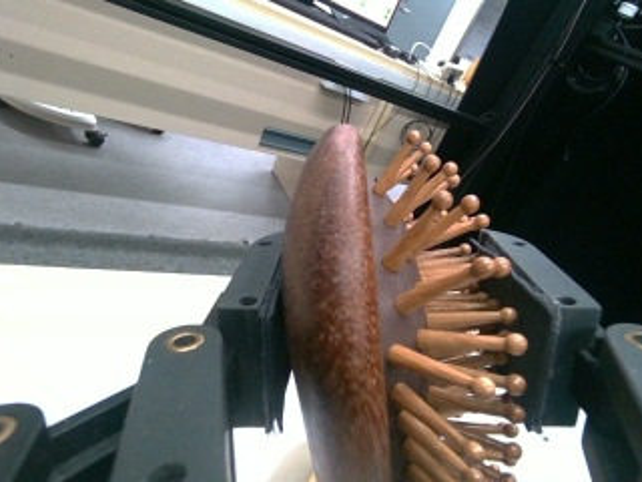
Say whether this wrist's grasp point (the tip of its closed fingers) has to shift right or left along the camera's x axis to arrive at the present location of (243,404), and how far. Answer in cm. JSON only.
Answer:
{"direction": "left", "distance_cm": 3.0}

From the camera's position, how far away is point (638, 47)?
109.9 centimetres

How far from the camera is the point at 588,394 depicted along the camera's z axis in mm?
74

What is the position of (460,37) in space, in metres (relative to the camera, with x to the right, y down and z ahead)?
(1.302, -1.900, 3.980)

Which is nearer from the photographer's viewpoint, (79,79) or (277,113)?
(79,79)

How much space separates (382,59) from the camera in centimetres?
135.4

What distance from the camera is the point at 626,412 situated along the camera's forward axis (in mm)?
60

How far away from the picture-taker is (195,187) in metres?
1.703

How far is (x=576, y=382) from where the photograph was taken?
3.06 inches

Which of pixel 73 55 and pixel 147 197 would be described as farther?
pixel 147 197

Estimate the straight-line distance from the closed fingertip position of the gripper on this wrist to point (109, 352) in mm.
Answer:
229

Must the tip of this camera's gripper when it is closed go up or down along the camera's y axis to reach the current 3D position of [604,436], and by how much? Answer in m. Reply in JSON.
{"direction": "down", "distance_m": 0.025}

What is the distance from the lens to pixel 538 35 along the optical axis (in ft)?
3.779

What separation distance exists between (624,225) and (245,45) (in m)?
1.066

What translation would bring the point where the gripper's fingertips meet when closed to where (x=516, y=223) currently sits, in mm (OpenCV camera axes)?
(639, -65, 1309)

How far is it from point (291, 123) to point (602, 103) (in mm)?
917

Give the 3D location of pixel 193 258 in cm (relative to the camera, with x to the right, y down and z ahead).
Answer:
(-39.1, 5.3, 136.4)

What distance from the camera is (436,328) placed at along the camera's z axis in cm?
9.7

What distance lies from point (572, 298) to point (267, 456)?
22.7 cm

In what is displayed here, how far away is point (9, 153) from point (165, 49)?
681mm

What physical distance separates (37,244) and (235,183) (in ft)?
2.693

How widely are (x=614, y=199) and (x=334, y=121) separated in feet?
2.839

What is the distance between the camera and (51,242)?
3.896 ft

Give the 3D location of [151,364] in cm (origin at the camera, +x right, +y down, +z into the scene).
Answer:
(-2.6, 1.9, 6.8)

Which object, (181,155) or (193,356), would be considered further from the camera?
(181,155)

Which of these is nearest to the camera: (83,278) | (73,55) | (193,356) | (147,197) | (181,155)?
(193,356)

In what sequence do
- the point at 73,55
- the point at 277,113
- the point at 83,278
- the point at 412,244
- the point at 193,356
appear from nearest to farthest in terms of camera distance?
the point at 193,356, the point at 412,244, the point at 83,278, the point at 73,55, the point at 277,113
